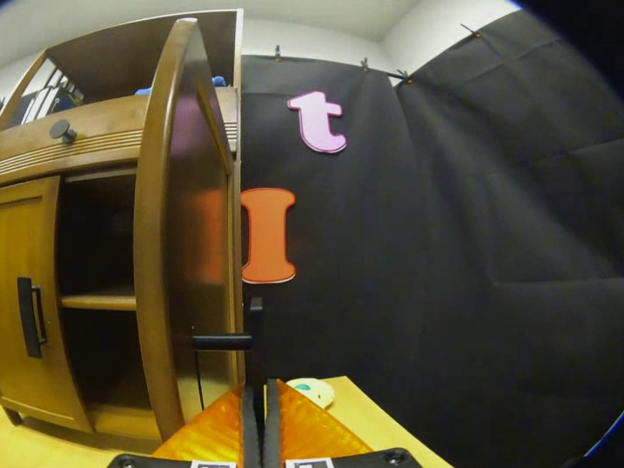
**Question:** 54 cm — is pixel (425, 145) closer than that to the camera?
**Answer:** No

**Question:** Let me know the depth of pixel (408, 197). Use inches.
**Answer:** Depth: 39.8 in.

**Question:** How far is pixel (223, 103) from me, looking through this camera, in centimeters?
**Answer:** That's 40.1 cm.

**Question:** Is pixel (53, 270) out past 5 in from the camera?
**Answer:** Yes

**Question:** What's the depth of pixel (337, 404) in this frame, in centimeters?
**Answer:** Pixel (337, 404) sits about 63.6 cm away.

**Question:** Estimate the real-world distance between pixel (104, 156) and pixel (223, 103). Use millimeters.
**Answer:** Around 216 mm, point to point.

